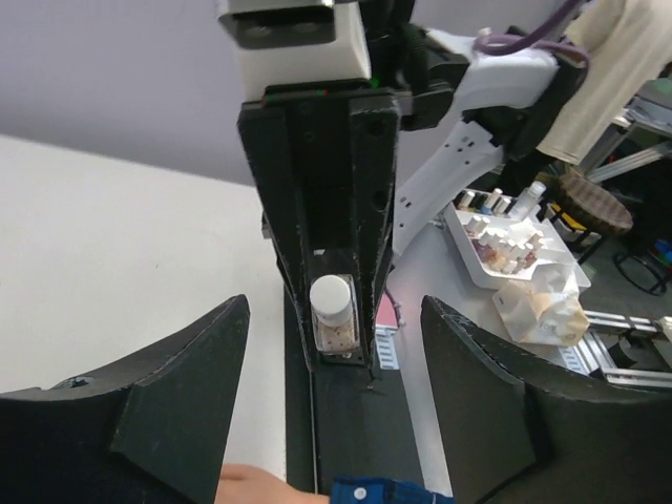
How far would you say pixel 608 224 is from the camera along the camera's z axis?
141.9 cm

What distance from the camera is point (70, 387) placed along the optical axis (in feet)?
0.24

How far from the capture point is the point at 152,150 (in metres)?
0.73

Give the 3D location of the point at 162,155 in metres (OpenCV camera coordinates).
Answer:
(-0.317, -0.184, 0.738)

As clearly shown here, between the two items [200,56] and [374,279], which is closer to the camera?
[374,279]

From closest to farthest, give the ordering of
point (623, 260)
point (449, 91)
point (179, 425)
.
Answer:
point (179, 425) → point (449, 91) → point (623, 260)

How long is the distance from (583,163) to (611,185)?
34.3cm

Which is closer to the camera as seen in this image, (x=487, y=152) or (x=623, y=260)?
(x=487, y=152)

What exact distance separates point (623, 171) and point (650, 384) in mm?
2102

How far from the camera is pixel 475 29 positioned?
65.1cm

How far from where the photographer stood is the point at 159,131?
0.70 meters

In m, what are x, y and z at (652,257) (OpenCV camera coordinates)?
(1.975, -0.003, 2.558)

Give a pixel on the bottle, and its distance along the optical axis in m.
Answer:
(336, 331), 0.181 m

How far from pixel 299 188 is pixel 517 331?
2.025ft

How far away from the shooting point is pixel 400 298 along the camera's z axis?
687 mm

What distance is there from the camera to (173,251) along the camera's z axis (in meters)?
0.60

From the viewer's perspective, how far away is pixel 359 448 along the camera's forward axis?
489 millimetres

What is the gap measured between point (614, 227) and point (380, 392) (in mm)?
1291
